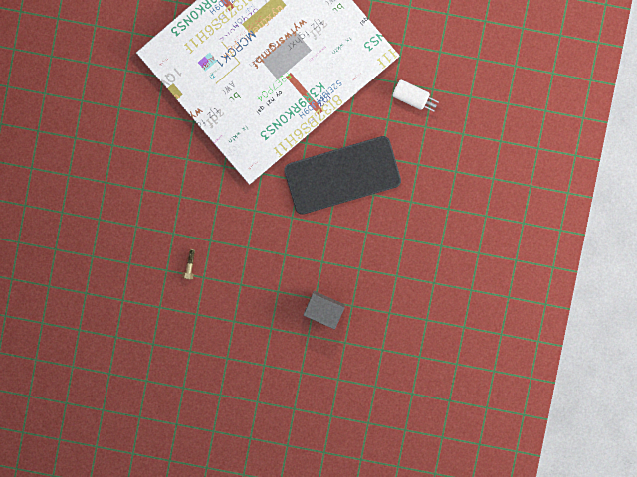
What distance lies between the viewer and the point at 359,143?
238.6 centimetres

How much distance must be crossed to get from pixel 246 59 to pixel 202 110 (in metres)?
0.09

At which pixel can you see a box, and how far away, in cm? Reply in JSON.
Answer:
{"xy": [266, 70], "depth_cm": 236.9}

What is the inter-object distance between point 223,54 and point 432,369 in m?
0.50

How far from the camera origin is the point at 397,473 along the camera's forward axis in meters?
2.43

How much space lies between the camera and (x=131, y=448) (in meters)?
2.43

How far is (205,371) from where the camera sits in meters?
2.42

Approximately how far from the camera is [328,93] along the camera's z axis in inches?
93.29

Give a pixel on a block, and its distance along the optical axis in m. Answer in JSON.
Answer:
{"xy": [323, 310], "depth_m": 2.370}

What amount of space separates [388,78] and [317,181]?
0.17 m

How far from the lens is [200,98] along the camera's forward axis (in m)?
2.37

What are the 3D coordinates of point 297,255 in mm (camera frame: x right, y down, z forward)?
(-29, 23, 2407)

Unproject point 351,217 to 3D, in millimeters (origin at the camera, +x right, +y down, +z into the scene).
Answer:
(44, -28, 2402)

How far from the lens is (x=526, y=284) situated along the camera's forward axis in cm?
240.3

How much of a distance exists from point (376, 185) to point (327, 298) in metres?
0.16

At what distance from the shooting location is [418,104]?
236.0 centimetres
